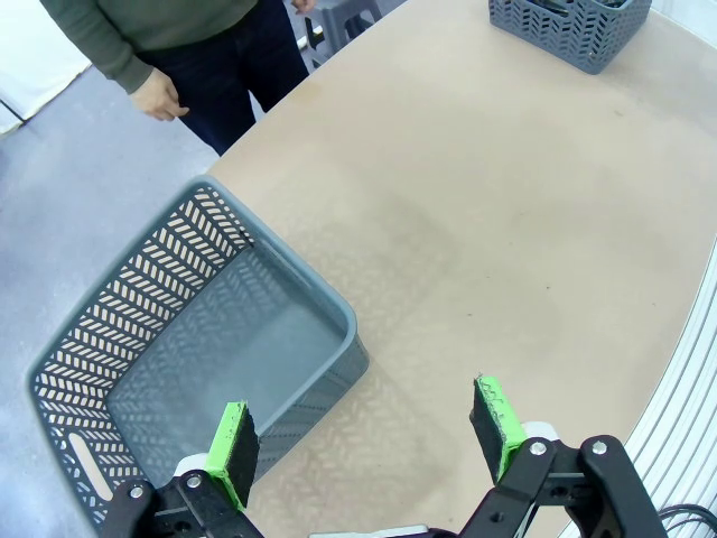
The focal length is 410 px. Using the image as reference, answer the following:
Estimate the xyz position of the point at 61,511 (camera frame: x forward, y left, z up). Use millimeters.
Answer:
(1139, 1232, -981)

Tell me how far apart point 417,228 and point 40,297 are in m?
1.963

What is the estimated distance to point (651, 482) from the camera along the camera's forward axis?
295mm

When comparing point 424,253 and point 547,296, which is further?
point 424,253

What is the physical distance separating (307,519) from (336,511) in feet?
0.103

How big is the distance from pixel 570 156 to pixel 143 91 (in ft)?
2.456

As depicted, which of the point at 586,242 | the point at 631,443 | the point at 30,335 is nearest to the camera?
the point at 631,443

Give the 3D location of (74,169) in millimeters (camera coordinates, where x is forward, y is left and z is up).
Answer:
(1820, 1580, 586)

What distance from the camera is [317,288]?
0.295 meters

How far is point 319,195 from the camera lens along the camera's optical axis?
474mm

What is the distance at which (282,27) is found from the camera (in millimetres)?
834

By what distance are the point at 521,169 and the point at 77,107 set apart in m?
2.826

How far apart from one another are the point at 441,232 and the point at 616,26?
38.9 centimetres

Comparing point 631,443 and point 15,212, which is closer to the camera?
point 631,443

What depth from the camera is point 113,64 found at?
58.2 cm

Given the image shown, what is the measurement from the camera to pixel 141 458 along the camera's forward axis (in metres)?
0.396

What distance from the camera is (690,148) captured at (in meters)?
0.400

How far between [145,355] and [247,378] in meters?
0.148

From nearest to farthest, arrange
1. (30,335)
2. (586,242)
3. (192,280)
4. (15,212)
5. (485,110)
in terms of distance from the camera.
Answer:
(586,242) < (192,280) < (485,110) < (30,335) < (15,212)

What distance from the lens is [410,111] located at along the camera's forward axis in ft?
1.631

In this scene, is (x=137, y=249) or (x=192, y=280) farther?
(x=192, y=280)

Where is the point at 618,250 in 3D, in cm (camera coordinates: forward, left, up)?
(37.9, -28.4, 2.7)

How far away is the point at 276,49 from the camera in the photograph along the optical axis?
867mm
